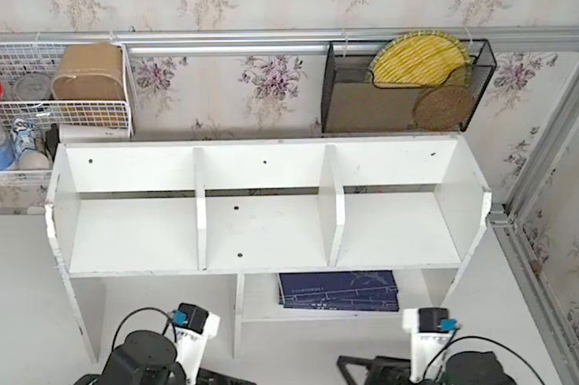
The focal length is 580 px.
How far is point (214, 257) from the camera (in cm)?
82.9
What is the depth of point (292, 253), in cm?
83.1
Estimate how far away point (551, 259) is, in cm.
118.0
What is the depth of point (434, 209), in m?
0.898
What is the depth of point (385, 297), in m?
0.916
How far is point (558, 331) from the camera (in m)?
1.078
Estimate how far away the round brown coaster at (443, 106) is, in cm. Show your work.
Edges: (413, 106), (473, 106)
Physical size ≈ 10.3 cm
Size in the image = 473 − 413 = 60 px
Distance = focal length × physical size / size in the image = 580 × 10.3 / 60 = 99.6 cm
